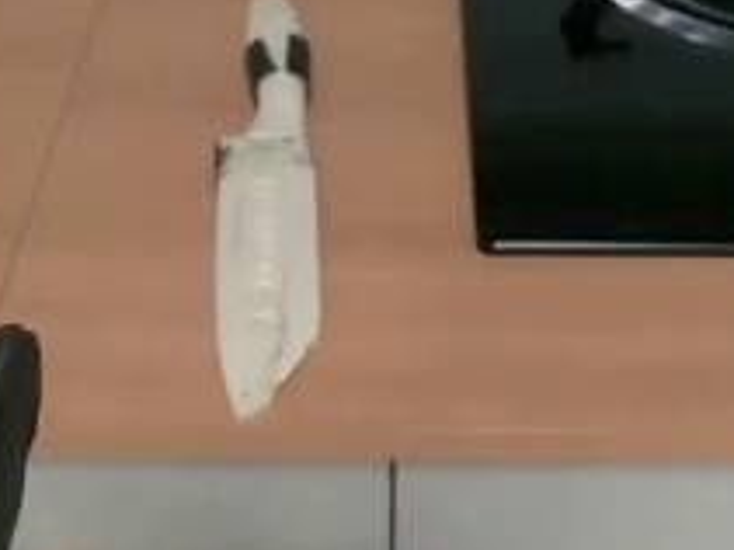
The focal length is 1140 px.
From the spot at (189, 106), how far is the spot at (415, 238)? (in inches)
5.6 inches
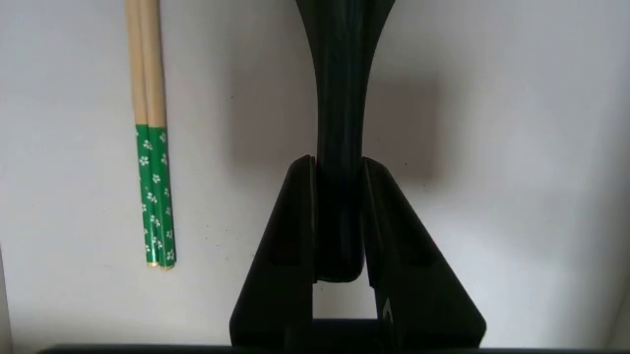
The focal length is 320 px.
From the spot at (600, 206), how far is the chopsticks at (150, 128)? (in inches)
9.2 inches
